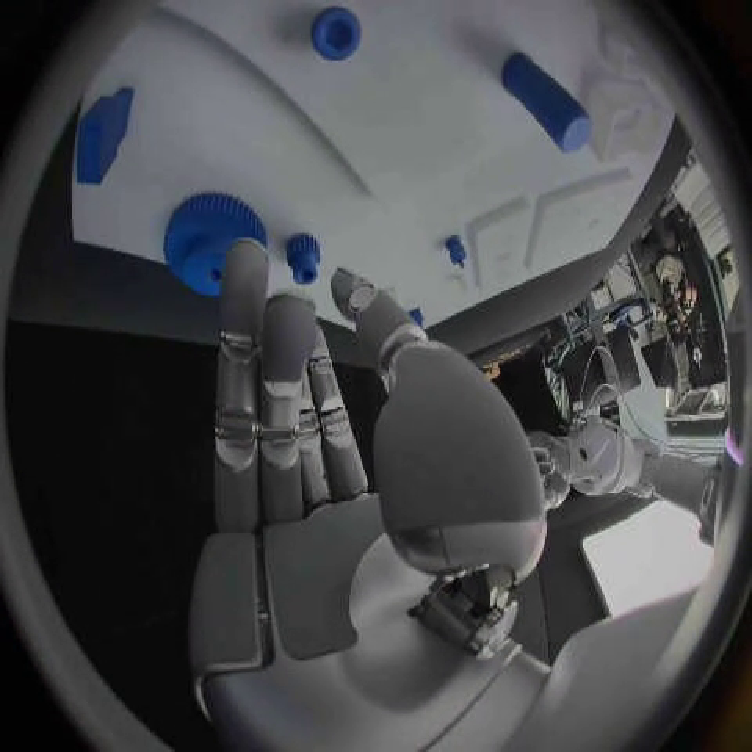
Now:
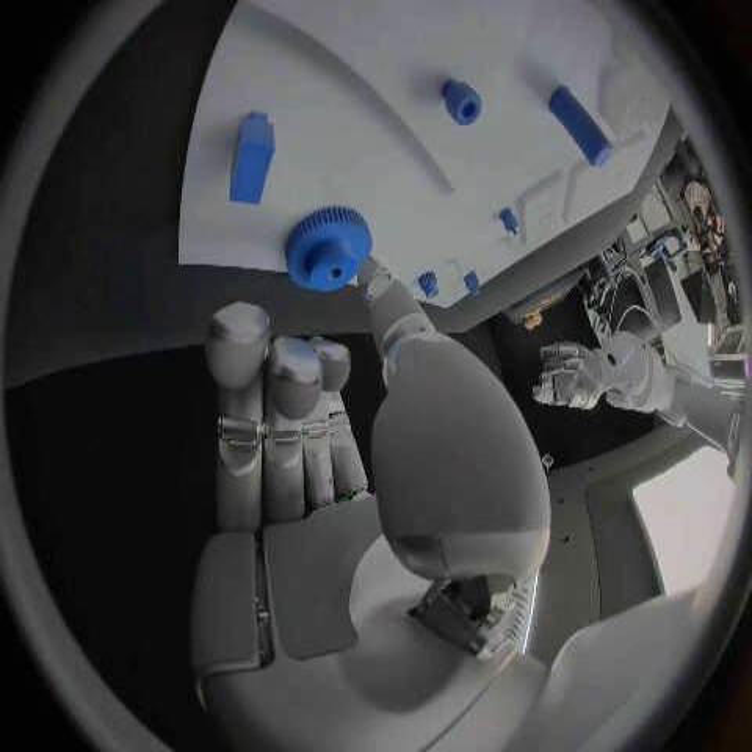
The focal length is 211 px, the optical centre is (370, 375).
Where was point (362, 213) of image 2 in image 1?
[252, 207]
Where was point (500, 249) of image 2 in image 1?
[449, 288]
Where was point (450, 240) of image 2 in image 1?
[381, 263]
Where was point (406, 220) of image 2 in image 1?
[315, 224]
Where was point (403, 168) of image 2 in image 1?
[299, 150]
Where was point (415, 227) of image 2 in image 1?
[330, 237]
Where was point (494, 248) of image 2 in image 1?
[441, 285]
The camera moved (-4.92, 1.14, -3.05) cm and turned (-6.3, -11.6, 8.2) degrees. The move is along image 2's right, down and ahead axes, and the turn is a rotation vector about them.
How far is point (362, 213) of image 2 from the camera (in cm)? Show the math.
Match in image 1: (252, 207)
Lens distortion: too large to triangulate
Depth: about 12.4 cm
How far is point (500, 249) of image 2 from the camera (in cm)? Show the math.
Match in image 1: (449, 288)
Lens distortion: too large to triangulate
Depth: about 22.6 cm
